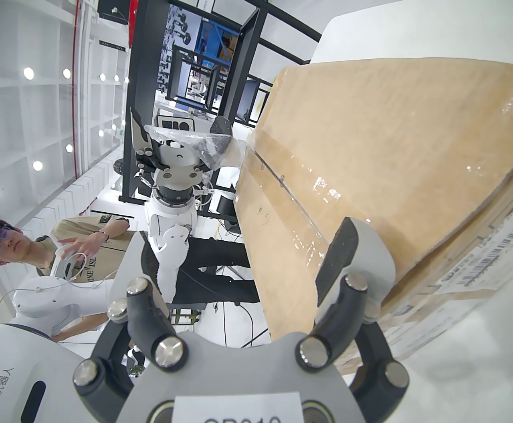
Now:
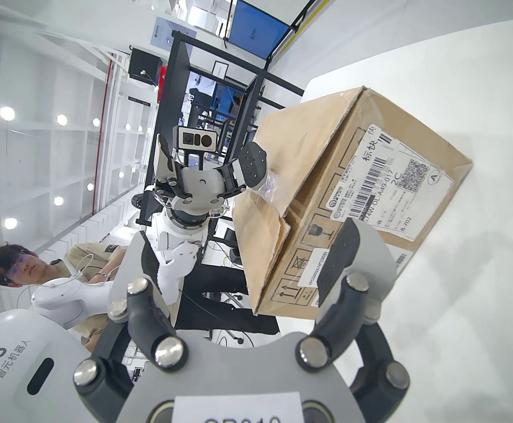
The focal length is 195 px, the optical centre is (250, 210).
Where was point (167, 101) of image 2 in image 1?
[142, 47]
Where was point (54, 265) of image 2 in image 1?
[40, 242]
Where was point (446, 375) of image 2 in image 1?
out of view
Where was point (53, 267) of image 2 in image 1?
[39, 244]
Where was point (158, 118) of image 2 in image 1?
[131, 71]
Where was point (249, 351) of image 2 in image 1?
on the gripper
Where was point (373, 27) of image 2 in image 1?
out of view
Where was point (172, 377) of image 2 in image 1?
on the gripper
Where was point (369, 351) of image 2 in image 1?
on the gripper
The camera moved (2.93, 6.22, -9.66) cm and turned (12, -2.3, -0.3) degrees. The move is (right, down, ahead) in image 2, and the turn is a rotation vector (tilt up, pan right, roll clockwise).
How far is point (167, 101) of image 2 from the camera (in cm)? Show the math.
Match in image 1: (142, 47)
Lens distortion: too large to triangulate
Depth by eye ≈ 74.9 cm
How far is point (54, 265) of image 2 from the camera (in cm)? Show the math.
Match in image 1: (40, 242)
Lens distortion: too large to triangulate
Depth by eye ≈ 108.2 cm
